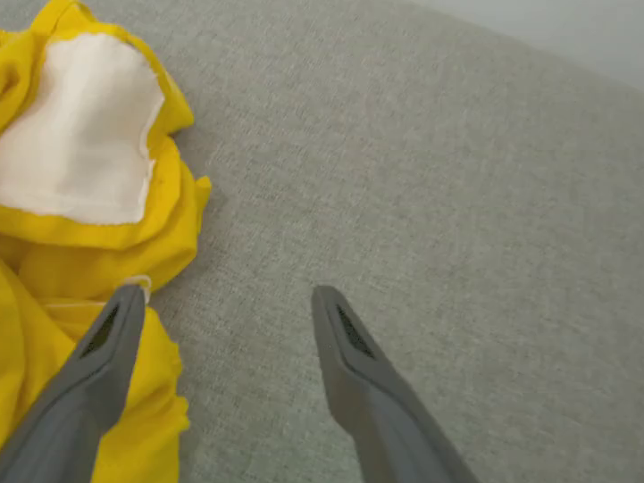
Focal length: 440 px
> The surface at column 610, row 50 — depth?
36.9 cm
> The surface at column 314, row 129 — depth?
24.3 cm
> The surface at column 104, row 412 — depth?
7.6 cm
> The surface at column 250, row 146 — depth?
22.5 cm
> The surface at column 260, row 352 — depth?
18.1 cm
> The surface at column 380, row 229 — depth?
22.6 cm
